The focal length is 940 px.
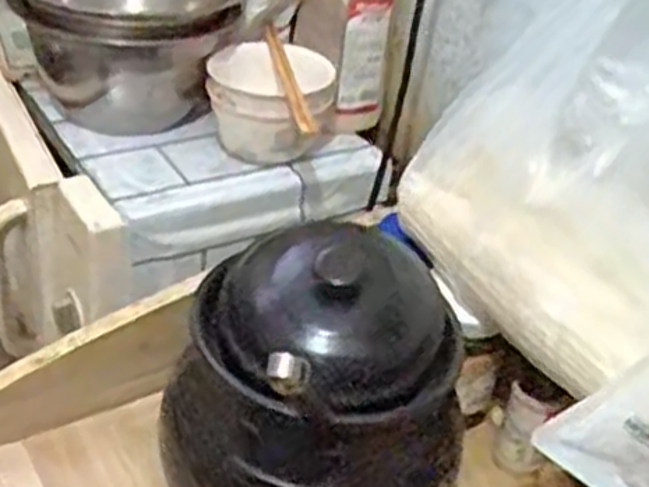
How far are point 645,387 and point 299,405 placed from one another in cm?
19.7

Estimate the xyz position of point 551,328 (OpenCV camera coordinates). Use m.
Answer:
(0.141, 0.053, 0.593)

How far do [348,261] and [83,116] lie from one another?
0.387 metres

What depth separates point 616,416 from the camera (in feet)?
1.826

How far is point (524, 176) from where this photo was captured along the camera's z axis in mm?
623

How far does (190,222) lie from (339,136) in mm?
179

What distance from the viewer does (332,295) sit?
586mm

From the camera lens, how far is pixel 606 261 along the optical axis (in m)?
0.575

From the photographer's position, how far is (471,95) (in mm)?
654

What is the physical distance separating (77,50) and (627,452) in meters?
0.560

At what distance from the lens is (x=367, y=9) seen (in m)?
0.848

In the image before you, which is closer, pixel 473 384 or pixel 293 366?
pixel 293 366

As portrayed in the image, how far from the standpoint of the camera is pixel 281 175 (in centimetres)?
83.0

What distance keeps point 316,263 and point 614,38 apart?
0.742 ft

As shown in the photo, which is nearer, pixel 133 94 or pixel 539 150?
pixel 539 150

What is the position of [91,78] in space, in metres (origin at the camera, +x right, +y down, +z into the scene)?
(-0.210, -0.149, 0.839)

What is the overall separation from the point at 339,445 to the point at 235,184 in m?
0.317

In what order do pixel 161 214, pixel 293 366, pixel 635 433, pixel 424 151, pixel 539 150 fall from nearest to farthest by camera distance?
pixel 293 366
pixel 635 433
pixel 539 150
pixel 424 151
pixel 161 214

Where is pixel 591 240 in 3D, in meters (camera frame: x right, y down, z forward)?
(0.161, -0.002, 0.577)

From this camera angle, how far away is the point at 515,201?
62.9 centimetres

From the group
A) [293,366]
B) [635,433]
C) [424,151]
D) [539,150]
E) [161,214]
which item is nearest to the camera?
[293,366]

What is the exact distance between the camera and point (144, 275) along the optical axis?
790mm

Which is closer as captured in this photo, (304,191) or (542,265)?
(542,265)
